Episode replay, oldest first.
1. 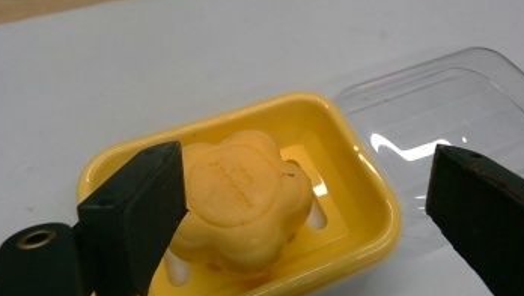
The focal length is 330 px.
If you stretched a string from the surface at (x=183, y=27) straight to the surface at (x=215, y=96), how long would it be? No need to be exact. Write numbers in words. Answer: eleven centimetres
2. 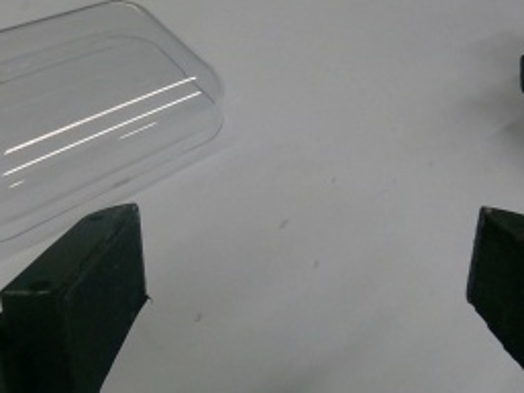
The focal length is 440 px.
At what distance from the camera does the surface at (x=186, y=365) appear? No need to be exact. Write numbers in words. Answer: eighteen centimetres
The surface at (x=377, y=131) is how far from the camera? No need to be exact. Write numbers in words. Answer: twenty-seven centimetres
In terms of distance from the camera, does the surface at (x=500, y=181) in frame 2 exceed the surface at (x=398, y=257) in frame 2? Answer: yes
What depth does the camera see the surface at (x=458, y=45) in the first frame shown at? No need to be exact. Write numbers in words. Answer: thirty-five centimetres
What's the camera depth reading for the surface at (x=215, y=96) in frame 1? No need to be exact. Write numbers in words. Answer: thirty-two centimetres
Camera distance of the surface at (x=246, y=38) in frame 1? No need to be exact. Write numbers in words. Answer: thirty-six centimetres
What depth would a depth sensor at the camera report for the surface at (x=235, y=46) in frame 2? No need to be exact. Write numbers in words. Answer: thirty centimetres
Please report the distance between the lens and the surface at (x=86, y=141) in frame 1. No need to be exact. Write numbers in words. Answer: twenty-nine centimetres
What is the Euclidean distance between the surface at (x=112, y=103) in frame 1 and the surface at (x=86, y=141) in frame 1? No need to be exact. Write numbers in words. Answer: four centimetres
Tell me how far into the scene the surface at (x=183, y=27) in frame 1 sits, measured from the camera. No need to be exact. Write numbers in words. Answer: thirty-seven centimetres
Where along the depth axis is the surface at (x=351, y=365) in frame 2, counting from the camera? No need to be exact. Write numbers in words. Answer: nineteen centimetres
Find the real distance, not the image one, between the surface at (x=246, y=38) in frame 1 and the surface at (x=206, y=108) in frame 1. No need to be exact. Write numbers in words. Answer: ten centimetres
